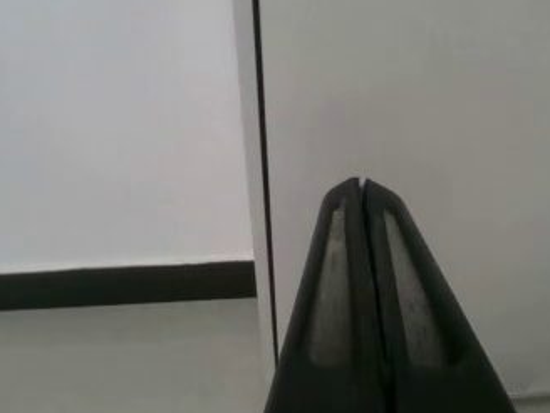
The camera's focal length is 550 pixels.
Looking through the camera, point 428,148 is about 32.1 cm away.
Along the camera's viewing axis, point 233,365 is 74.1 cm out.
The depth of point 267,193 is 33.0 cm.
Point 319,156 and point 428,148 are 6.6 cm apart.
The estimated depth of point 322,98 from the camera is 29.3 cm.
Point 319,156 is at a depth of 31.7 cm.
Point 14,27 has a depth from the camera of 57.5 cm.
Seen from the camera, point 326,165 lies at a depth of 32.2 cm.
